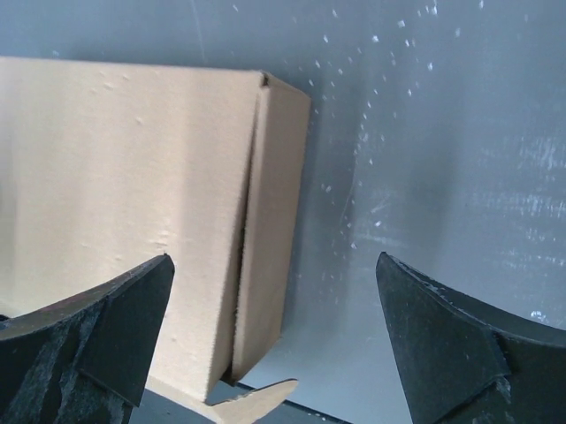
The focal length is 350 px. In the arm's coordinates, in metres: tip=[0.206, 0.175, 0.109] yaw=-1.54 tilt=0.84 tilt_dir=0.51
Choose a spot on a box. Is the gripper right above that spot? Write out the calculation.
Box: at (133, 162)
Going straight down, the gripper lands at: (340, 225)
Gap right in the picture ~ -0.109 m
Gap up in the picture ~ 0.040 m
Picture right, in the arm's axes = (cos(yaw), sin(yaw)) = (cos(-1.54), sin(-1.54)) = (0.031, -1.000)
Picture up, in the arm's axes = (-sin(yaw), cos(yaw)) = (1.000, 0.031)
Move = gap right * picture right + gap up * picture up = -0.109 * (0.031, -1.000) + 0.040 * (1.000, 0.031) = (0.037, 0.110) m
Target = tip + move = (0.206, 0.175) + (0.037, 0.110) = (0.243, 0.285) m
Distance to move = sqrt(0.037**2 + 0.110**2) = 0.116 m
Lined up (within 0.02 m)? 0.116 >= 0.02, so no
